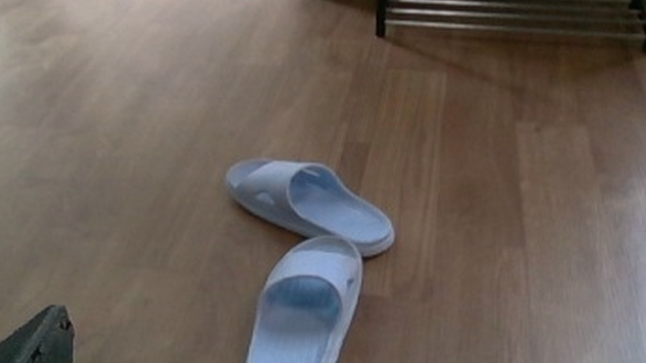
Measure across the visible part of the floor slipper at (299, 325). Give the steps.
True size ≈ 9.3 cm
Edge pixels: (256, 311), (342, 340)
Size in the image = sqrt((342 - 256)^2 + (340 - 311)^2) = 91 px
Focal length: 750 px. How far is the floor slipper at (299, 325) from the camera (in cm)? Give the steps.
Distance from the camera = focal length * true size / size in the image = 750 * 9.3 / 91 = 76.6 cm
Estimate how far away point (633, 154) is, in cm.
106.0
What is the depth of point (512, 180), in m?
1.008
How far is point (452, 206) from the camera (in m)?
0.960
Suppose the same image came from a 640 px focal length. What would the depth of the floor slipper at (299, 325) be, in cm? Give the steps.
Distance from the camera = focal length * true size / size in the image = 640 * 9.3 / 91 = 65.4 cm
